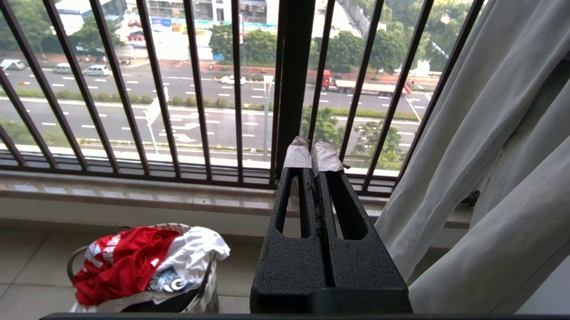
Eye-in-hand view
Prompt: what is distance between the laundry basket at pixel (204, 284) and the point at (108, 287)
(Unit: inches) Just the number.
Response: 9.1

Prompt: does the camera sit more than 20 in from the point at (203, 288)
Response: Yes.

